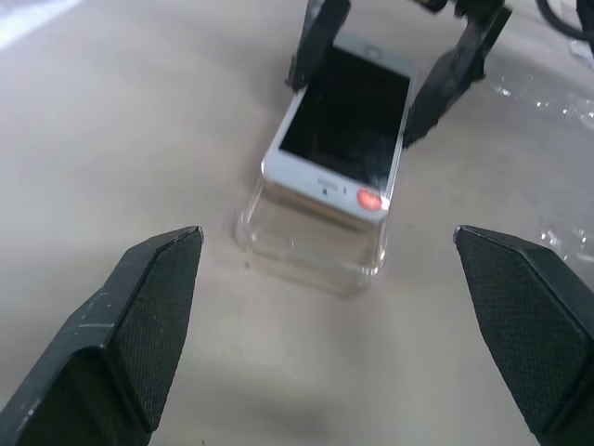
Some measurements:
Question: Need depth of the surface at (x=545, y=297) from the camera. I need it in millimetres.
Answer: 65 millimetres

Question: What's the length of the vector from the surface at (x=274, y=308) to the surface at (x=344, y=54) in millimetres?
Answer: 146 millimetres

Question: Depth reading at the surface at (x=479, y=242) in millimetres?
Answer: 90 millimetres

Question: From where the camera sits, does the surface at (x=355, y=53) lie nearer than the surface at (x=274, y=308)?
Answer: no

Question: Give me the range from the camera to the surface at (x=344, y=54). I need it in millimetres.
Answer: 200 millimetres

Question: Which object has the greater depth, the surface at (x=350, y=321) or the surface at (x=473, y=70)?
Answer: the surface at (x=473, y=70)

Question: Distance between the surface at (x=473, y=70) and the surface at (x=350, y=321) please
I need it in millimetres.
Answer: 123 millimetres

